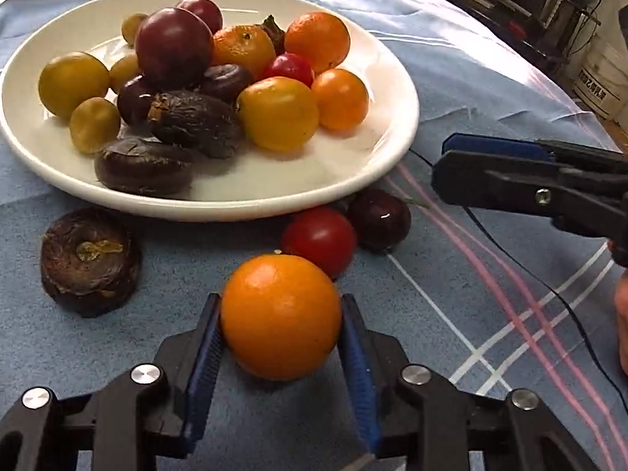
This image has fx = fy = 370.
Q1. If you subtract the horizontal image position of the orange located at (281, 317) from that of the brown wrinkled fruit located at (90, 261), measured from the left edge, is the result positive?
A) no B) yes
A1. A) no

Q2. In a pixel editor, which arrow, right or left, would you hold to drag a marker placed on the brown wrinkled fruit located at (90, 261) over to the dark plum?
A) left B) right
A2. B) right

Q3. If I crop a thin strip at a time from the right side, which of the dark plum or the orange located at (281, 317) stays in the picture longer?
A) the orange B) the dark plum
A3. A) the orange

